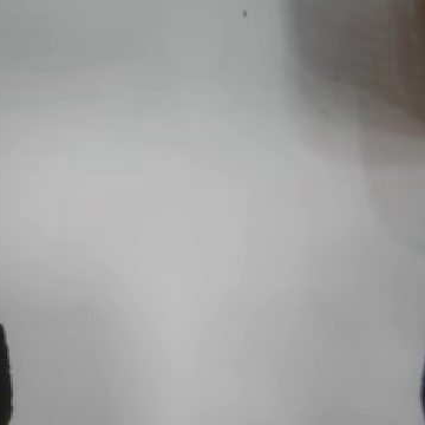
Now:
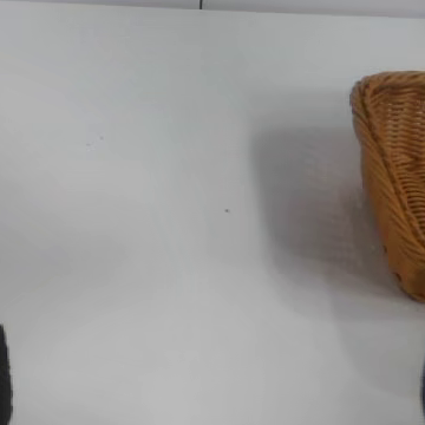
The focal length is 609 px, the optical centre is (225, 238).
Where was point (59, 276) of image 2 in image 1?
[41, 97]
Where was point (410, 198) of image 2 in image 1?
out of view
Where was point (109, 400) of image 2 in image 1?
[105, 252]
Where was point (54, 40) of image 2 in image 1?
out of view
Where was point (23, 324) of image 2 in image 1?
[1, 156]
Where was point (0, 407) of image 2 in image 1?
on the gripper
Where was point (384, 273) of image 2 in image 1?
out of view
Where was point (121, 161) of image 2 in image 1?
out of view
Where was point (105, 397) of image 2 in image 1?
[101, 248]
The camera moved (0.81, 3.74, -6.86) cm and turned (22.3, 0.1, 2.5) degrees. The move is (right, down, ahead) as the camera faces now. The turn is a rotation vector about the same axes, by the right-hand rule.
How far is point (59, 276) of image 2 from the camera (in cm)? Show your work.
In image 1: (41, 97)
Lens distortion: small
Without the rotation = (41, 97) rotated by (-22.3, -0.1, -2.5) degrees = (41, 345)
Disparity in y = 345 - 276 = 69 px
Pixels from centre = 345 - 238 = 107 px
Depth = (focal length * move down - pixels from centre * move ahead) / disparity = (609 * 3.74 - 107 * (-6.86)) / 69 = (2277.66 - (-734.02)) / 69 = 3011.68 / 69 = 43.6 cm
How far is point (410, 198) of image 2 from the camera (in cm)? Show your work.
In image 1: out of view, so can't triangulate
Depth by eye ≈ 48.2 cm
